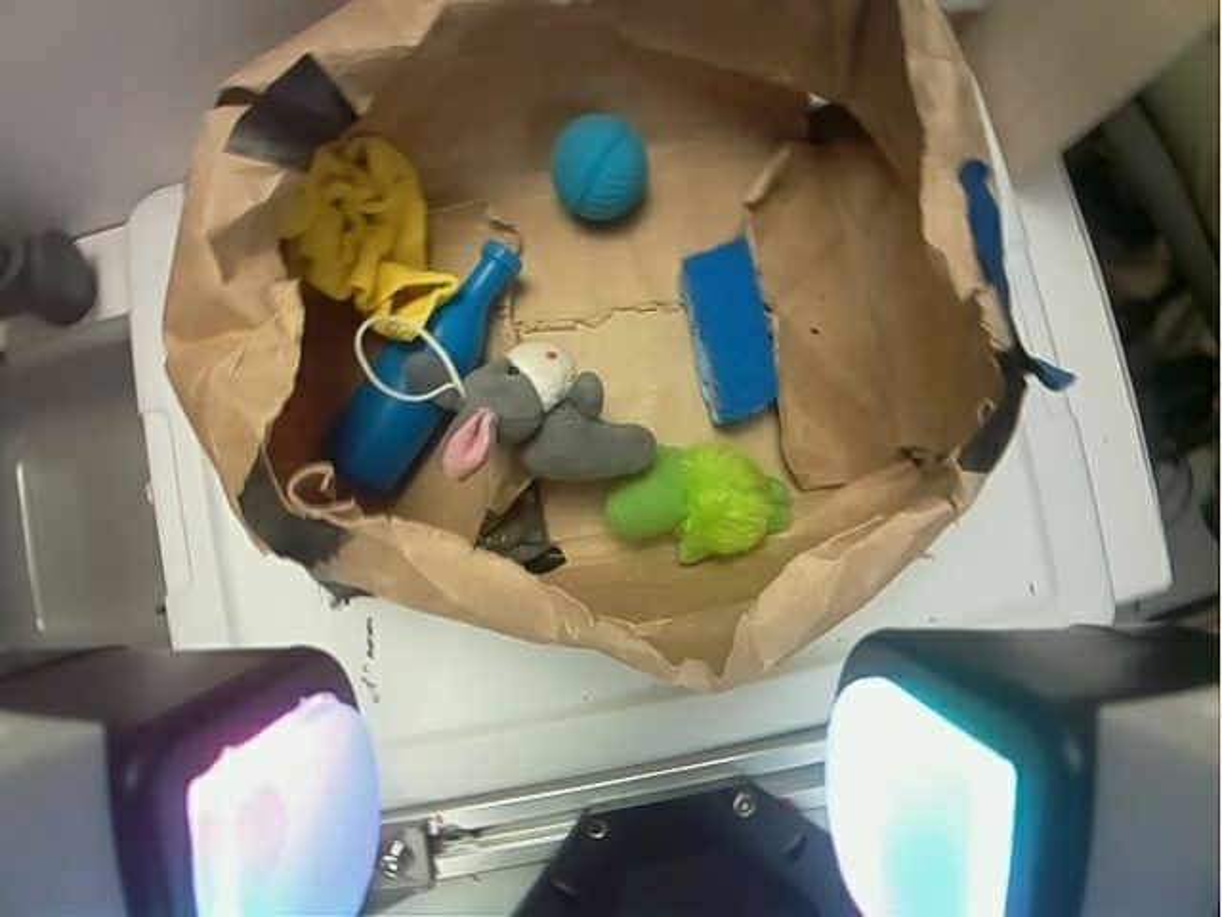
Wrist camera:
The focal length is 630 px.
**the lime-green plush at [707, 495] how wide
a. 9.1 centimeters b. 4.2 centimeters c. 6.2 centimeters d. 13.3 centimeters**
b

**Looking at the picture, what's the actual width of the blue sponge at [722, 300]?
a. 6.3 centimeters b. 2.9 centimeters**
b

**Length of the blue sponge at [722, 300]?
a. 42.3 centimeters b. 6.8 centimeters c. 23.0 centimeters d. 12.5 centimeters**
b

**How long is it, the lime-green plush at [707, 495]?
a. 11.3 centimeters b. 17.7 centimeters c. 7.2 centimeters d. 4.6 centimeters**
c

